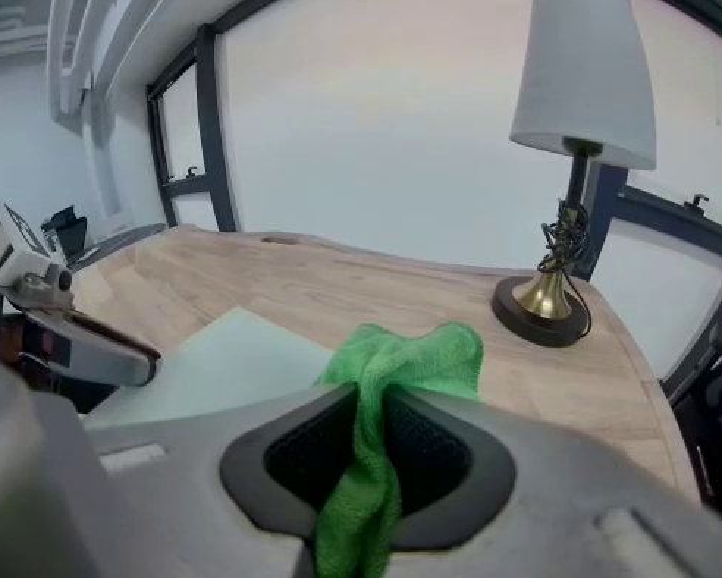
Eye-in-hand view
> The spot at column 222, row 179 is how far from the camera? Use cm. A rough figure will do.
roughly 104 centimeters
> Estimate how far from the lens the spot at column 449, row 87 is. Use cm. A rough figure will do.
roughly 49 centimeters
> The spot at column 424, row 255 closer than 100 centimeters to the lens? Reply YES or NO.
YES
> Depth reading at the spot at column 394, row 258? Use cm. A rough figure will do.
roughly 41 centimeters
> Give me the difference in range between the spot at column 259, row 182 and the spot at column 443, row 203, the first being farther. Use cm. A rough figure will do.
roughly 31 centimeters
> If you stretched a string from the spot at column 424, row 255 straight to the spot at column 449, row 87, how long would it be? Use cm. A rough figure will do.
roughly 58 centimeters
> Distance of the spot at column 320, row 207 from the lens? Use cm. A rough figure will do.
roughly 91 centimeters
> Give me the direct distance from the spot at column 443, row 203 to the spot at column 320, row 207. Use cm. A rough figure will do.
roughly 51 centimeters
